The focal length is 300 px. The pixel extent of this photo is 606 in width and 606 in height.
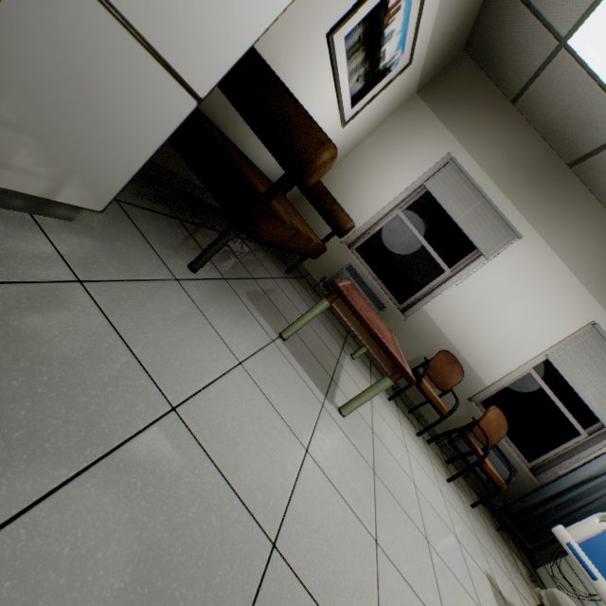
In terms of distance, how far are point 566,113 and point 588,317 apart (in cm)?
233

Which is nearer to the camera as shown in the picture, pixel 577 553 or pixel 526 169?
pixel 577 553

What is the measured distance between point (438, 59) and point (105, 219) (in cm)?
408

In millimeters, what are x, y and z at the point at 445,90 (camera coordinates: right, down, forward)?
(1786, -2664, 3797)

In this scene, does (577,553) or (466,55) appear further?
(466,55)

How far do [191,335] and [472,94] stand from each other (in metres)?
4.48

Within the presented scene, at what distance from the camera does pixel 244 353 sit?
1.51 m

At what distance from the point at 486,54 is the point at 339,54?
7.80ft

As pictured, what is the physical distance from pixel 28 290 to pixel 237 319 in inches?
38.1

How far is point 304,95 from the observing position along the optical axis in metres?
2.43

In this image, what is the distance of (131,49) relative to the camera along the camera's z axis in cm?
73

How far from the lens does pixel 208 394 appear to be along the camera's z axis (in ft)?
3.60

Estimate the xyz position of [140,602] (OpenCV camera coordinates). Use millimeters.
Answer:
(-305, 562, 568)

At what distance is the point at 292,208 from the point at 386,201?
1.75m

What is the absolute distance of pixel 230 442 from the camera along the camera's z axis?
1027 mm

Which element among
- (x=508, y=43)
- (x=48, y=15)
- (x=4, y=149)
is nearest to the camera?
(x=48, y=15)

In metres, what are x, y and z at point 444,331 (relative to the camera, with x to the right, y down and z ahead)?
(1.89, 0.38, 4.04)

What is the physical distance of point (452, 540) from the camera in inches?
84.9

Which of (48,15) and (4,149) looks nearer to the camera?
(48,15)

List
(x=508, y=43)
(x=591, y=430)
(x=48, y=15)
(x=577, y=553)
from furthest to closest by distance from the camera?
(x=591, y=430) > (x=508, y=43) > (x=577, y=553) > (x=48, y=15)

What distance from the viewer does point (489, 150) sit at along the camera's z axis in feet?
12.3

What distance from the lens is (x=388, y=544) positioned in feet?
4.66

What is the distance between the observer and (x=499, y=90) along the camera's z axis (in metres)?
3.68
